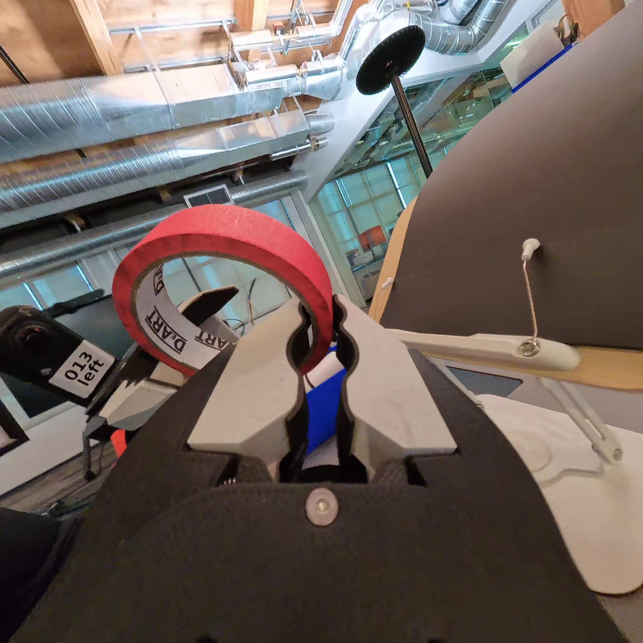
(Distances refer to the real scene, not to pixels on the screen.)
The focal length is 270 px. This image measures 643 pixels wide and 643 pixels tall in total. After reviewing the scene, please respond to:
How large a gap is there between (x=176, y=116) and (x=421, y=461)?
3335 mm

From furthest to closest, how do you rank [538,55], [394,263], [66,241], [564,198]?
[66,241] → [538,55] → [394,263] → [564,198]

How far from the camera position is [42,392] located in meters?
3.083

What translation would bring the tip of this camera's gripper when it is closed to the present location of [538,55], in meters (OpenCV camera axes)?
(0.843, -1.022, 0.899)

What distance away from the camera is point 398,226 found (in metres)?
0.430

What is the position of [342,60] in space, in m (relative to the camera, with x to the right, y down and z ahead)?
(0.207, -2.621, 2.712)

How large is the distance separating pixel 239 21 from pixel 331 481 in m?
3.672

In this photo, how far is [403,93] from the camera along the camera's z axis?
5.129 feet

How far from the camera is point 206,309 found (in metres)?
0.188

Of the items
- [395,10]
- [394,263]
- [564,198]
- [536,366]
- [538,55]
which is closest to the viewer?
[536,366]

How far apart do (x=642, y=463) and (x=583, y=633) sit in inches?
12.91

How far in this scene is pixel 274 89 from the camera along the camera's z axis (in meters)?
2.679

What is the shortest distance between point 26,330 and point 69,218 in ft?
16.523

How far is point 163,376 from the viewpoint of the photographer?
15.9 centimetres

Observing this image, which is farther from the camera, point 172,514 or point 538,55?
point 538,55

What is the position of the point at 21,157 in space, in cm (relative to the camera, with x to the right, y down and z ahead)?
(-237.4, -130.2, 213.8)

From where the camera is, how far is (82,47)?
2195mm

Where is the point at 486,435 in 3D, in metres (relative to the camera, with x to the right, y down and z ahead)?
(0.041, 0.028, 0.067)

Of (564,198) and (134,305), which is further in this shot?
(564,198)

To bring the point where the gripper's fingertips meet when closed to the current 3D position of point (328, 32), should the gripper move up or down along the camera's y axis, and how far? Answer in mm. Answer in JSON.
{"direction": "up", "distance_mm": 2727}

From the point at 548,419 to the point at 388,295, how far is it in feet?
0.798

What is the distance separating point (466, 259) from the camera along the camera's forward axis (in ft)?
0.887

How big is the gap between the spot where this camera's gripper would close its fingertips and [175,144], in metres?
3.700

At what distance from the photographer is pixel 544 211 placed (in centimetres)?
21.0

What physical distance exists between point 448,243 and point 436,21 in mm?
3595

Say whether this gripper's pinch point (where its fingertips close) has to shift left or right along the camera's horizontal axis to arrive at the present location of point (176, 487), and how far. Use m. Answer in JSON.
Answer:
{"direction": "left", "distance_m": 0.030}
